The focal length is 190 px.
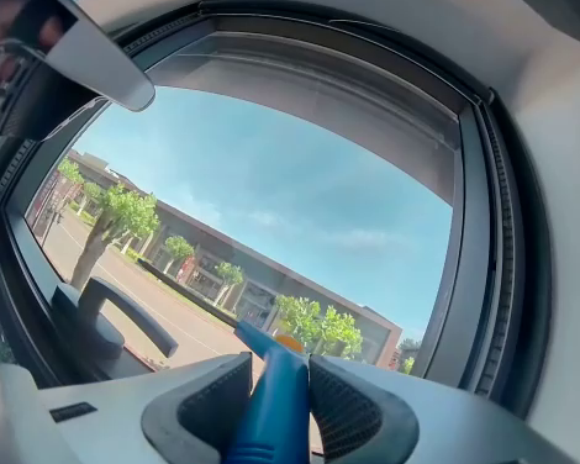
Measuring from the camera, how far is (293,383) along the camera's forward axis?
76 millimetres

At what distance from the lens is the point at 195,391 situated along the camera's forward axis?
45 millimetres

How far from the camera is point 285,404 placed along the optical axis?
0.06 metres

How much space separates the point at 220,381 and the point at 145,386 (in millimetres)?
30

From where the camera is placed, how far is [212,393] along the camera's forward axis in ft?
0.17

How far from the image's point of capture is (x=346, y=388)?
0.06m

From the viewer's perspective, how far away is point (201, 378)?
54mm

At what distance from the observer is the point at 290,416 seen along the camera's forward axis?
0.06 meters

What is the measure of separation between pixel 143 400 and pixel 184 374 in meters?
0.02

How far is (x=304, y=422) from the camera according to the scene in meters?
0.06

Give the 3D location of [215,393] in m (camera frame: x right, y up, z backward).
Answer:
(-0.029, -0.063, -0.054)

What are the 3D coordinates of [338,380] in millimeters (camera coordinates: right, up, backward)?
(22, -61, -62)

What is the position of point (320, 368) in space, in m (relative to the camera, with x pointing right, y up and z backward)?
(0.016, -0.066, -0.075)

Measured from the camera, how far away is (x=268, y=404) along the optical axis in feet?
0.20
